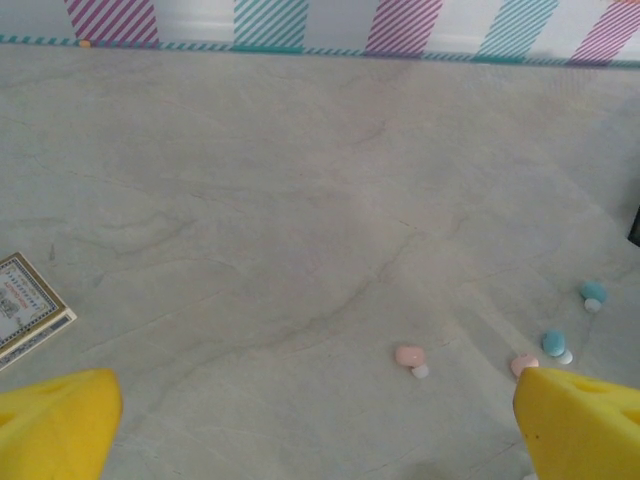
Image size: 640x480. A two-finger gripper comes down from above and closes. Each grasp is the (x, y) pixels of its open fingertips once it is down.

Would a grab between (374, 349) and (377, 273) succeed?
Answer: No

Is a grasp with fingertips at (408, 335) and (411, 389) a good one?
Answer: Yes

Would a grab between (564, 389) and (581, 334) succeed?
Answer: No

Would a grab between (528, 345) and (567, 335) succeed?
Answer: Yes

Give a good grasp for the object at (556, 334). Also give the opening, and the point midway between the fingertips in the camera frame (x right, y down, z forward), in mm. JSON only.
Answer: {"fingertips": [[532, 358], [570, 335]], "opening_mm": 48, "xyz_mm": [196, 87, 321]}

